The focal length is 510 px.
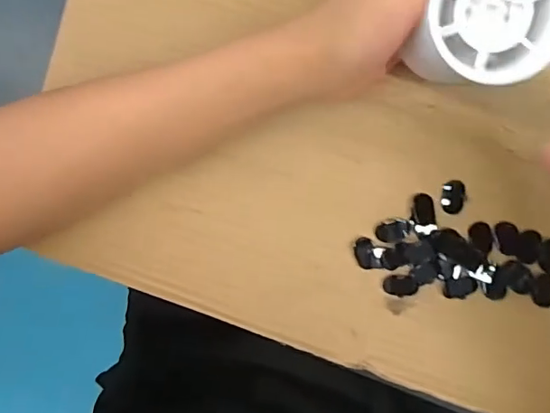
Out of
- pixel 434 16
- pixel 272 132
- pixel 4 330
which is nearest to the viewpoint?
pixel 434 16

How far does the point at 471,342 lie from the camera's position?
32.1cm

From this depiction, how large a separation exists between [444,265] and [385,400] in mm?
187

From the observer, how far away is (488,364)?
32.3cm

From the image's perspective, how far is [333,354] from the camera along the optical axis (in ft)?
1.049

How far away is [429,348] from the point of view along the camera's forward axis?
1.054ft

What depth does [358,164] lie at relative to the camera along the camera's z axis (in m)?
0.310

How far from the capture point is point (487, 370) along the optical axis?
0.324 metres

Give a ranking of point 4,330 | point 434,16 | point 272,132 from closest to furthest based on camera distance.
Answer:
1. point 434,16
2. point 272,132
3. point 4,330

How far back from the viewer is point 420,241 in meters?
0.314

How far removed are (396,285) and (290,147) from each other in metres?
0.103

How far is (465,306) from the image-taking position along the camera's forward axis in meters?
0.319

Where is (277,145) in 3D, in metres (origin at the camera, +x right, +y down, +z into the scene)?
(0.001, -0.036, 0.303)

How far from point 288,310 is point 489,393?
13.1 cm

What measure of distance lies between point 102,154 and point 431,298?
0.213 metres

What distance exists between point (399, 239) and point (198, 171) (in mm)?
127

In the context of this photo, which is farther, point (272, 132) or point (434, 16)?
point (272, 132)

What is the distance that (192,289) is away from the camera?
31.3 cm

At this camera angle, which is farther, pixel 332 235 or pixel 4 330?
pixel 4 330

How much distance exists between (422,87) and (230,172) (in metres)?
0.120

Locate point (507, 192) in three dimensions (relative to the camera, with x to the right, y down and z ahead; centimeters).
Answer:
(13.3, -0.8, 31.2)

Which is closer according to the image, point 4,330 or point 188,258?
point 188,258

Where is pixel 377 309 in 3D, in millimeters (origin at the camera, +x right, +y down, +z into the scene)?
(61, 63, 320)
